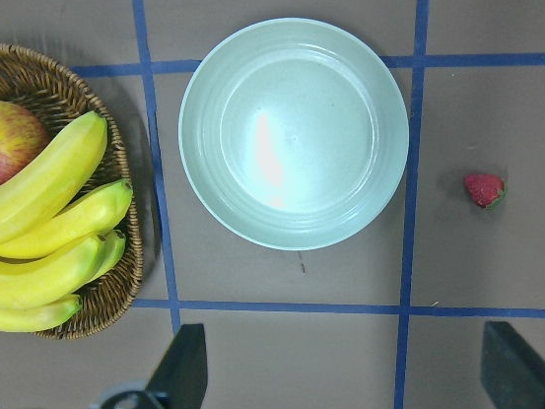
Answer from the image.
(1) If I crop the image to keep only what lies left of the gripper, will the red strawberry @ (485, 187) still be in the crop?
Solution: no
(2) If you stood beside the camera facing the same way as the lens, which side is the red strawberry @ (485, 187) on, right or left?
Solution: right
